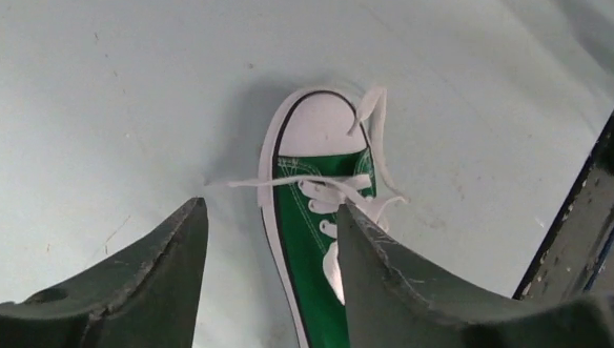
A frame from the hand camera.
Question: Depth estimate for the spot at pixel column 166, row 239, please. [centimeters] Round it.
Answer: Roughly 11 centimeters

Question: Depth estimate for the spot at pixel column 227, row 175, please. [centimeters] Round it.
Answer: Roughly 35 centimeters

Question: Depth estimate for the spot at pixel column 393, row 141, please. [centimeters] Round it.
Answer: Roughly 41 centimeters

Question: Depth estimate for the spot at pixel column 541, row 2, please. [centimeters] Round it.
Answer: Roughly 50 centimeters

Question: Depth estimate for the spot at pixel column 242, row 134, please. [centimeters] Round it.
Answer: Roughly 36 centimeters

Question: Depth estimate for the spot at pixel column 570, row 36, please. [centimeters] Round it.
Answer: Roughly 51 centimeters

